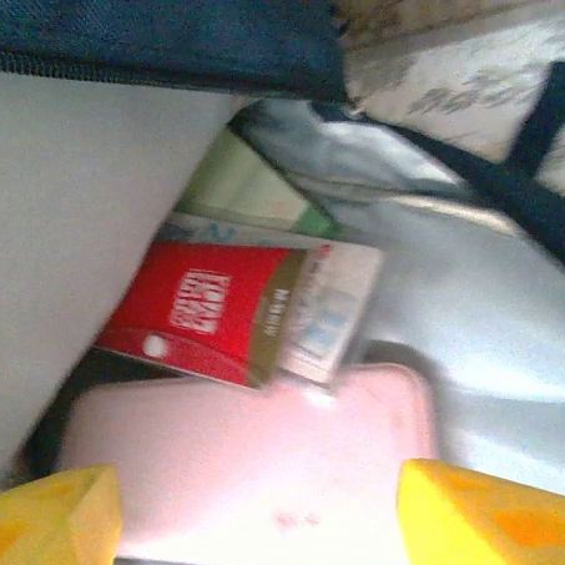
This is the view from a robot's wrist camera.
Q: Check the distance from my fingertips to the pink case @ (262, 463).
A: ~151 mm
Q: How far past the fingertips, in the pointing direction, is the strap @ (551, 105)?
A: ~258 mm
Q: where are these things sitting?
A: They're inside an open bag with a silvery-grey lining.
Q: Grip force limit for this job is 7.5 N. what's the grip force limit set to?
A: 7.5 N
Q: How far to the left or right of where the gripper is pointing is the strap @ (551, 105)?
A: right by 191 mm
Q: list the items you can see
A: A pink case, a red and gold packet, a white packet with blue print, a green item and a bag with navy trim.
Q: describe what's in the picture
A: The camera looks into an open bag with a silvery lining, where a few flat packets lie by a rounded pink case and yellow gripper fingers show at the bottom corners.
